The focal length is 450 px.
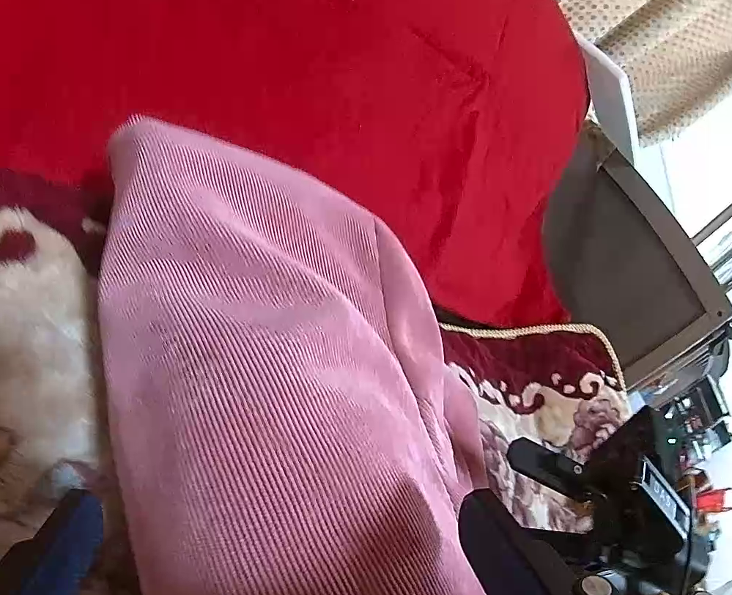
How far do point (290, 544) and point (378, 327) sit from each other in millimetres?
116

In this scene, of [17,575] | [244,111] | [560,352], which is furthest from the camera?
[560,352]

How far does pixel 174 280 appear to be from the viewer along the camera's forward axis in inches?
6.17

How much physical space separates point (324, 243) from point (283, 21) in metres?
0.244

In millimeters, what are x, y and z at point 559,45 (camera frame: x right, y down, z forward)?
(320, -400, 582)

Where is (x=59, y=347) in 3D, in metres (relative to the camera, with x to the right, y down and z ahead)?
(-0.132, 0.018, 0.162)

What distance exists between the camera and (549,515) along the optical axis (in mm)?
453

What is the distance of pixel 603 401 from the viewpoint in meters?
0.605

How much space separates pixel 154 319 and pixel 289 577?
0.323 feet

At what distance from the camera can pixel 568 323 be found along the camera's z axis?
69.4 centimetres

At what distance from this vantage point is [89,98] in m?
0.249

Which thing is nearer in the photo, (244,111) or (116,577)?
(116,577)

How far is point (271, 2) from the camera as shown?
12.31 inches

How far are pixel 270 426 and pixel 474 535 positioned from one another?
67 mm

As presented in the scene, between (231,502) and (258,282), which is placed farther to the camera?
(258,282)

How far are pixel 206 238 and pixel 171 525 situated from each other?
110 millimetres

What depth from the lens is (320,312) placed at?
0.543 feet

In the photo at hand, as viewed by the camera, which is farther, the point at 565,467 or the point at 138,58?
the point at 138,58

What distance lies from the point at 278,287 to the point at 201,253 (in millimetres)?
34

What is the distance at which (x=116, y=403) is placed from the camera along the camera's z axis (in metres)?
0.136

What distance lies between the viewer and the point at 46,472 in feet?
0.415

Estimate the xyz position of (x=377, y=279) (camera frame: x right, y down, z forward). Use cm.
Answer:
(0.6, -0.9, 22.2)

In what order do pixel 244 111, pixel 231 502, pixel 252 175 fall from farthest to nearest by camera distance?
pixel 244 111 → pixel 252 175 → pixel 231 502
